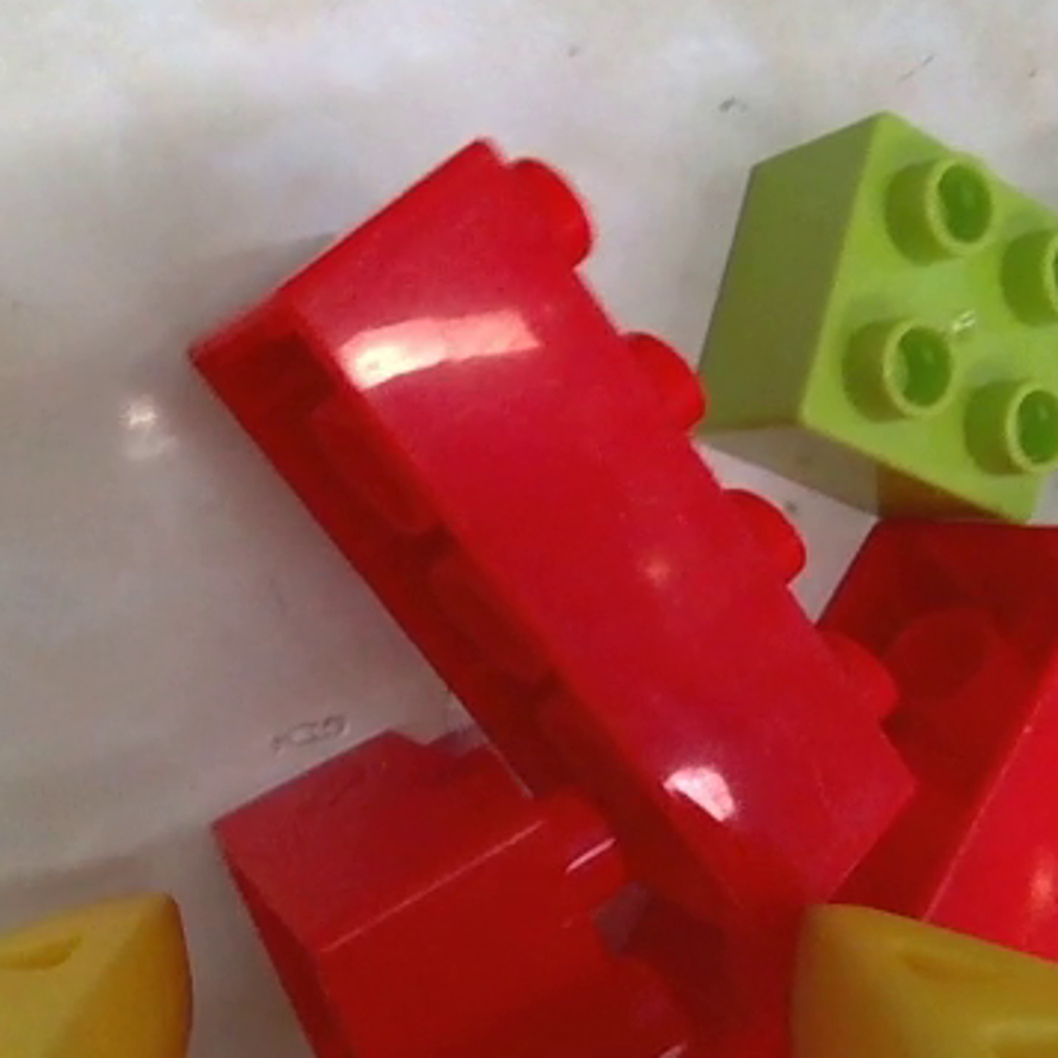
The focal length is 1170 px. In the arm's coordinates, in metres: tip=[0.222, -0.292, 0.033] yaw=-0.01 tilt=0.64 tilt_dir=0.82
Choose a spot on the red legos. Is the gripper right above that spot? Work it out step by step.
Red legos: pixel (573, 614)
Where the gripper would land: (488, 959)
Offset right in the image ≈ 0.001 m
Offset up in the image ≈ 0.028 m
Image right, in the arm's axes = (cos(yaw), sin(yaw)) = (cos(-0.01), sin(-0.01)) = (1.000, -0.010)
Image up, in the arm's axes = (-sin(yaw), cos(yaw)) = (0.010, 1.000)
Move = offset right * image right + offset up * image up = 0.001 * (1.000, -0.010) + 0.028 * (0.010, 1.000) = (0.001, 0.028) m
Target = tip + move = (0.222, -0.292) + (0.001, 0.028) = (0.223, -0.264) m
Distance to move = sqrt(0.001^2 + 0.028^2) = 0.028 m
Lined up (within 0.02 m)? 0.028 >= 0.02, so no
